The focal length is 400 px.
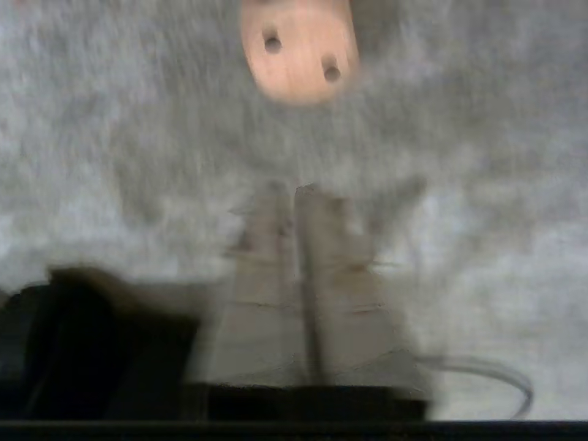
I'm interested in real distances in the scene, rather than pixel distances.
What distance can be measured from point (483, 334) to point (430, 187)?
24.3 centimetres

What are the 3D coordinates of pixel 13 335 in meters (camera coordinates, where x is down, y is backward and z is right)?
(0.110, -0.351, -0.267)

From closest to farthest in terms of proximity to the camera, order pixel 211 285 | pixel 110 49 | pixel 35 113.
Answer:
pixel 110 49
pixel 35 113
pixel 211 285

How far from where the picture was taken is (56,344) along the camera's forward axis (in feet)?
1.24

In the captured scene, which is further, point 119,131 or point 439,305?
point 439,305

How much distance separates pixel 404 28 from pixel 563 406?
0.61 metres

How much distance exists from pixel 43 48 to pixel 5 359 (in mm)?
284

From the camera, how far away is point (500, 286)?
395 mm

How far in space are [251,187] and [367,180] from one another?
0.09 meters

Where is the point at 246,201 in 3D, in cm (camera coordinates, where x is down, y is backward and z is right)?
(-1.5, -32.5, -4.0)

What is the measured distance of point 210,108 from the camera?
26.5 centimetres

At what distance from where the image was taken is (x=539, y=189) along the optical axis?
30.6 centimetres

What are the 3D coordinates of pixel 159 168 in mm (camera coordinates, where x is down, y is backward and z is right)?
(-41, -304, -106)

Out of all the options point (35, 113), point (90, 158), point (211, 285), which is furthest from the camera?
point (211, 285)

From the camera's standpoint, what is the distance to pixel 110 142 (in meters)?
0.29

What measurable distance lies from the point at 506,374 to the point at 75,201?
545 millimetres

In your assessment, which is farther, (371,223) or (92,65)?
(371,223)

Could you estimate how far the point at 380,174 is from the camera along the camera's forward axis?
0.30m

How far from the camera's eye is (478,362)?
51.5cm

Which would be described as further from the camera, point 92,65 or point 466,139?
point 466,139

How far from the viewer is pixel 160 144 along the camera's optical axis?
0.942 ft

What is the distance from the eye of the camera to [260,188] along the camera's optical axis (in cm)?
31.4

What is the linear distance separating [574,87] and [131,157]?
0.29 meters
